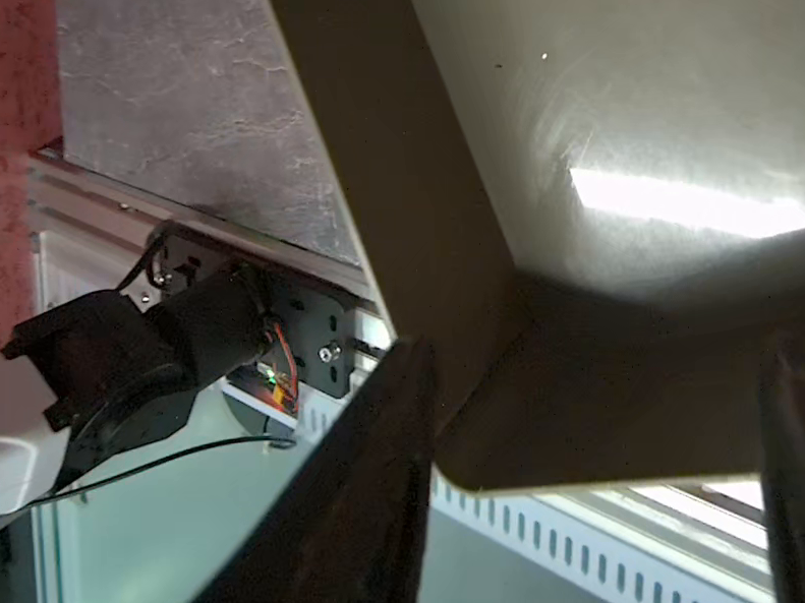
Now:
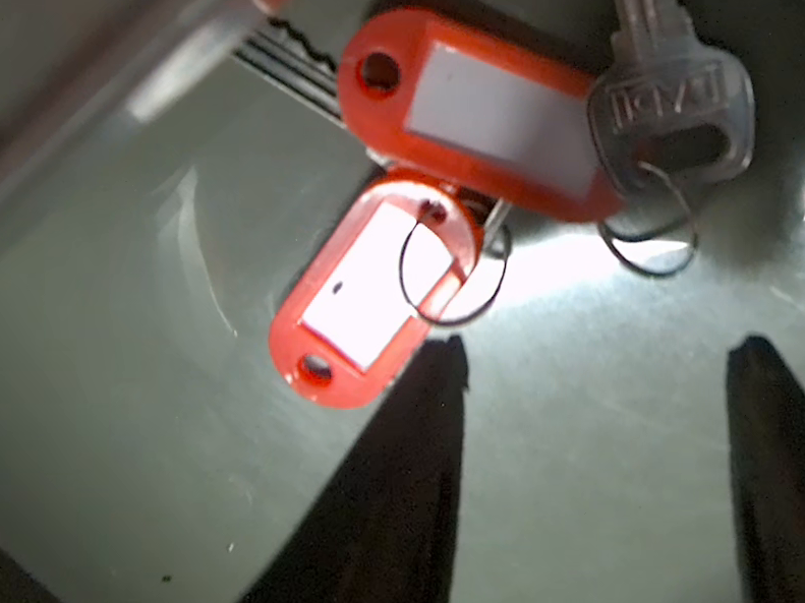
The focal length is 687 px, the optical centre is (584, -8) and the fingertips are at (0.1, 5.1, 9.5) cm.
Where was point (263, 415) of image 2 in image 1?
out of view
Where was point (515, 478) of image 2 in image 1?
[739, 67]
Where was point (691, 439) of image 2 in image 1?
out of view
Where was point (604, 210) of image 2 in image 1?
out of view
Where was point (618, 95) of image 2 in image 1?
out of view
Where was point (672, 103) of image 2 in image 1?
out of view
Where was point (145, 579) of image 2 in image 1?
[486, 61]
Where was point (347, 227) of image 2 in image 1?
out of view
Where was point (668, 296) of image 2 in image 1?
out of view
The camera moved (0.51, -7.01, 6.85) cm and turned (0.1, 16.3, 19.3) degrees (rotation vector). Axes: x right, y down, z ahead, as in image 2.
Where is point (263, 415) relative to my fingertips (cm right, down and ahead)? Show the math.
In image 1: out of view, so can't triangulate
Depth ≈ 12.7 cm
Right of the camera ≈ -6.0 cm
Down from the camera ≈ 7.3 cm
From the fingertips = (right, down, depth) − fingertips = (-6.0, 7.3, 12.7) − (0.1, 5.1, 9.5) = (-6.1, 2.2, 3.2) cm
Between the fingers? no
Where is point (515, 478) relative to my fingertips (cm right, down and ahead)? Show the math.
In image 1: (739, 67)
Lens distortion: small
Corrected for the turn = (739, 67) rotated by (-0.1, -16.3, -19.3) degrees = (560, 44)
Parallax in y = 44 − 478 = -434 px
Pixels from centre = 44 − (-8) = 52 px
Depth = (focal length × move down − pixels from centre × move ahead) / parallax = (687 × (-7.01) − 52 × 6.85) / (-434) = (-4815.87 − 356.2) / (-434) = -5172.07 / (-434) = 11.9 cm
Right of the camera ≈ -1.2 cm
Down from the camera ≈ 7.9 cm
From the fingertips = (right, down, depth) − fingertips = (-1.2, 7.9, 11.9) − (0.1, 5.1, 9.5) = (-1.3, 2.8, 2.4) cm
Between the fingers? no
